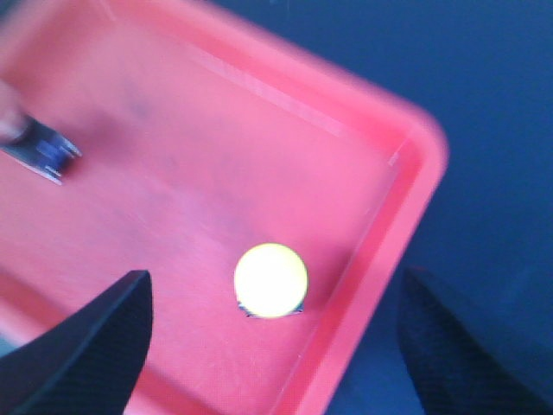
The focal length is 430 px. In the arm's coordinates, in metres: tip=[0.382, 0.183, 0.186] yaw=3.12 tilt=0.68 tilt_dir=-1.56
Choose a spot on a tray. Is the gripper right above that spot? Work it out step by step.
Tray: at (225, 142)
Where the gripper would land: (275, 317)
Gap right in the image ≈ -0.041 m
Gap up in the image ≈ 0.138 m
Image right, in the arm's axes = (cos(yaw), sin(yaw)) = (cos(3.12), sin(3.12)) = (-1.000, 0.022)
Image up, in the arm's axes = (-sin(yaw), cos(yaw)) = (-0.022, -1.000)
Move = gap right * image right + gap up * image up = -0.041 * (-1.000, 0.022) + 0.138 * (-0.022, -1.000) = (0.038, -0.139) m
Goal = tip + move = (0.382, 0.183) + (0.038, -0.139) = (0.420, 0.044) m
Distance to move = sqrt(0.038^2 + (-0.139)^2) = 0.144 m
Lined up (within 0.02 m)? 0.144 >= 0.02, so no
